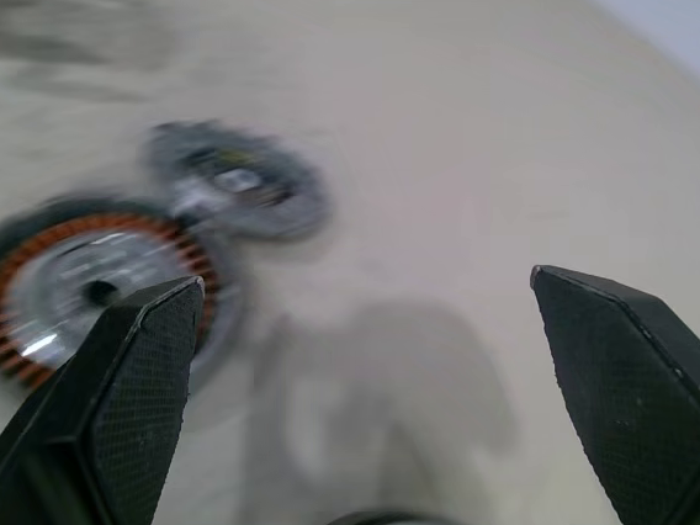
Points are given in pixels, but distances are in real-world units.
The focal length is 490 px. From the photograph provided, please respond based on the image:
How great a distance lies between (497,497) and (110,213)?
19.2 centimetres

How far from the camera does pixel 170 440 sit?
0.085 metres

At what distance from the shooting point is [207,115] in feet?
0.915

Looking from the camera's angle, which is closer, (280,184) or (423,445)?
(423,445)

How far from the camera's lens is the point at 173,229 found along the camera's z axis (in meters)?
0.198

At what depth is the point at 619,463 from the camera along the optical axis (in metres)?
0.075

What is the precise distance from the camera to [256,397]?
0.188m

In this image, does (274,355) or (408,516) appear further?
(274,355)

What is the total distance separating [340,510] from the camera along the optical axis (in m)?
0.174

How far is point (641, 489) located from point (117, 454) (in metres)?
0.074

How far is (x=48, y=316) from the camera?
0.162 m

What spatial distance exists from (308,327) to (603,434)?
146 mm

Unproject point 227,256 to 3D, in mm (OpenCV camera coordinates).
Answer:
(-49, -2, 193)

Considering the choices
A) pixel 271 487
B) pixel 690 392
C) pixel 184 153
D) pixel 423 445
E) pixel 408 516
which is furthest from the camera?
pixel 184 153

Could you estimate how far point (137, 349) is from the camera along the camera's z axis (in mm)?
70

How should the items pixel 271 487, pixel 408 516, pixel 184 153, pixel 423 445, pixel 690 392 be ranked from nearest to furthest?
pixel 690 392
pixel 408 516
pixel 271 487
pixel 423 445
pixel 184 153

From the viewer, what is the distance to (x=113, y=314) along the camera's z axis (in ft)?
0.249

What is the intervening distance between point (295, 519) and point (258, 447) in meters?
0.028

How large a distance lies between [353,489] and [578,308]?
0.126m

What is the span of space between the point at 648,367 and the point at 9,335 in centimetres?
17.6

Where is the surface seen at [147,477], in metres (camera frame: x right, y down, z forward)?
(-0.031, 0.033, 0.073)

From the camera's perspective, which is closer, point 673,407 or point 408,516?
point 673,407

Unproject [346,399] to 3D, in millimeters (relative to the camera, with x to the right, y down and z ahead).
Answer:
(-1, 57, 199)
